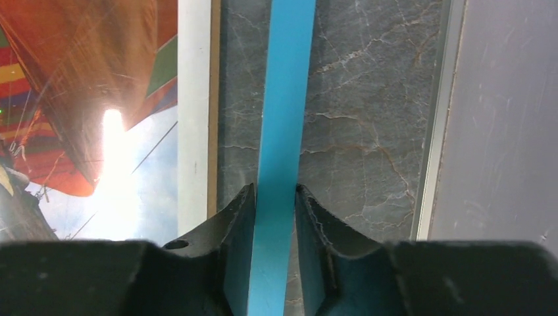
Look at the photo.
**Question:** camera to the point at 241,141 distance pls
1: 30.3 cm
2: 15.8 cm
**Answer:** 2

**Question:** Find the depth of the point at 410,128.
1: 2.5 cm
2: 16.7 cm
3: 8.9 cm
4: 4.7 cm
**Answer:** 2

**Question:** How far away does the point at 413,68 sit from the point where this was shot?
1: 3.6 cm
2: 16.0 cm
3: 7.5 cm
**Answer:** 2

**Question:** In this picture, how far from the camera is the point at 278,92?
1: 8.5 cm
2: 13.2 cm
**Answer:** 2

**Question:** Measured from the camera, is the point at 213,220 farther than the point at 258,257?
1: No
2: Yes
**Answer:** 1

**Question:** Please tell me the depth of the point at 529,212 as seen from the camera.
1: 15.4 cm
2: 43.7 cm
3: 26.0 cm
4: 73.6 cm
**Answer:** 1

